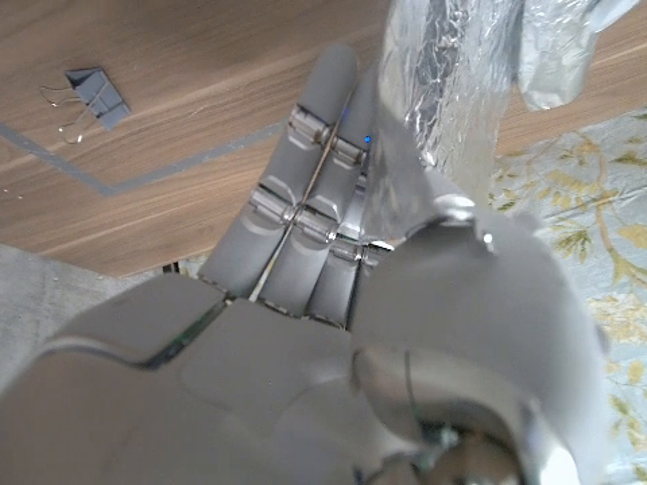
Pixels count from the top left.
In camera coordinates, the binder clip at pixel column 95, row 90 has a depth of 13 inches.
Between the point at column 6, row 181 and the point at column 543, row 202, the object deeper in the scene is the point at column 543, row 202.
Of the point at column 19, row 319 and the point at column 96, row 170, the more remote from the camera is the point at column 19, row 319.
